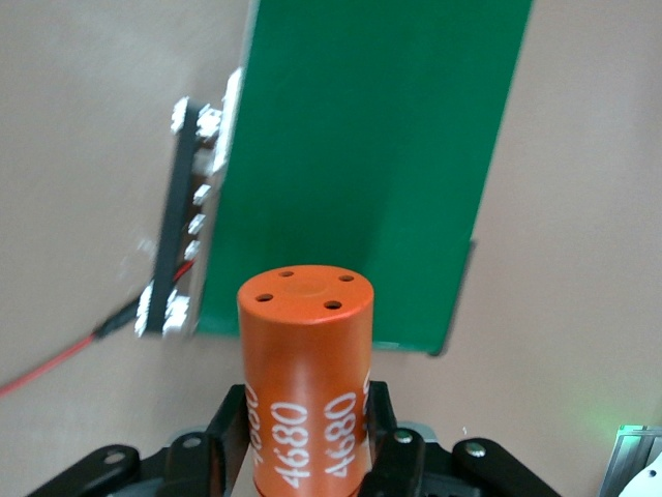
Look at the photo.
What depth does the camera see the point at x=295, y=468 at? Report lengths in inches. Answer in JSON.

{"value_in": 5.2}

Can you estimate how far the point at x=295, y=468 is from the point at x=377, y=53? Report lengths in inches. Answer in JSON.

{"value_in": 7.6}

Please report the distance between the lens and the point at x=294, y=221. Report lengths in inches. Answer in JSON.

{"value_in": 8.3}

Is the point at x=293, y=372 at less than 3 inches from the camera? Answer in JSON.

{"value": false}

